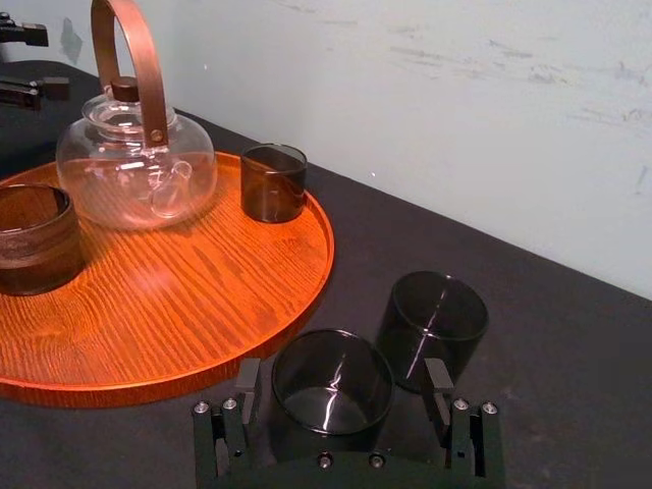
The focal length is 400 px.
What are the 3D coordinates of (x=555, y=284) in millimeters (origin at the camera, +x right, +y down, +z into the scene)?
(224, 34, 392)

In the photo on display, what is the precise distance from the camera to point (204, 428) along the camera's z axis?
145mm

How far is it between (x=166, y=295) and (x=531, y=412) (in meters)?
0.281

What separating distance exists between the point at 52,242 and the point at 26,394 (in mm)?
106

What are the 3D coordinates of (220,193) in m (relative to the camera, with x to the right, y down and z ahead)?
(-0.120, -0.064, 0.449)

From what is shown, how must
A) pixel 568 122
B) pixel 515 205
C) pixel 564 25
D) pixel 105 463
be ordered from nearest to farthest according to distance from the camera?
pixel 105 463
pixel 564 25
pixel 568 122
pixel 515 205

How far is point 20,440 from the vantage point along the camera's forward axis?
221 mm

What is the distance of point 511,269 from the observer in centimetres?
40.4

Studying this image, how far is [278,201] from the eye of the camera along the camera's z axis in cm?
39.9

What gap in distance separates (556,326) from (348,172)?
0.996ft

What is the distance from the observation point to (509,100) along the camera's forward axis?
1.272ft

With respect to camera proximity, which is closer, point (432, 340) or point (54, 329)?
point (432, 340)

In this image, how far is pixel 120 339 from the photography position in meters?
0.278

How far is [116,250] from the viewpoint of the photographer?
0.351 meters

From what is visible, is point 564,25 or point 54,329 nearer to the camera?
point 54,329

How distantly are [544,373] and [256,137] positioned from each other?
475 mm

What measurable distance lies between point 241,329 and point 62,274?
0.145 m

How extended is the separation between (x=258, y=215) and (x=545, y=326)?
0.285m

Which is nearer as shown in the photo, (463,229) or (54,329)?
(54,329)

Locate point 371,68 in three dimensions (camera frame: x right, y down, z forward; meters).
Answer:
(0.049, -0.205, 0.451)

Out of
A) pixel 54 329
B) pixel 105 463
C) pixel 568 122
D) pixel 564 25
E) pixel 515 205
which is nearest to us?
pixel 105 463

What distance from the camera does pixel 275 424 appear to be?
21.6 cm

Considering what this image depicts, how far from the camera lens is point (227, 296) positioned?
1.061 feet
